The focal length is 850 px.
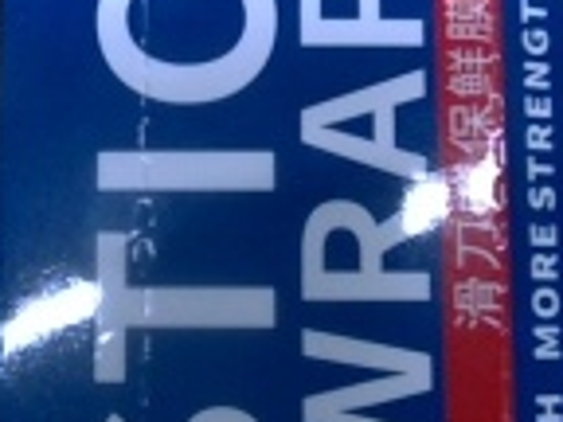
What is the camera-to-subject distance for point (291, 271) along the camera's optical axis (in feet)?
0.238

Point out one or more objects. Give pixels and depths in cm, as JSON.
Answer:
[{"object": "box", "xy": [303, 240], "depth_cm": 7.3}]

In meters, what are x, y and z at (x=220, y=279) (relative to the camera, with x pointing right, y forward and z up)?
(-0.005, 0.072, -0.006)

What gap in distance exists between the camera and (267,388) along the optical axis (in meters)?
0.071

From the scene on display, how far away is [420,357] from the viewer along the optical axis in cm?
7.3

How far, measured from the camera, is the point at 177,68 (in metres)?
0.073

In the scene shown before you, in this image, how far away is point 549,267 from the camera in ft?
0.249

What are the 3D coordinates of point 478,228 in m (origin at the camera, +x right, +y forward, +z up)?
(0.017, 0.075, -0.002)

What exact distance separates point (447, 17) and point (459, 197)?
0.016 m

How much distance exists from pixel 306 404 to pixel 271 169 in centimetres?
2.0

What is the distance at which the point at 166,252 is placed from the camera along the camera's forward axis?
7.1cm

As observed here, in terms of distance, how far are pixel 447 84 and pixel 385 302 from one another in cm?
2.0

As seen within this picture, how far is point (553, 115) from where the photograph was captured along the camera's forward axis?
7.7 centimetres

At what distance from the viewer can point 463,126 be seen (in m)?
0.076
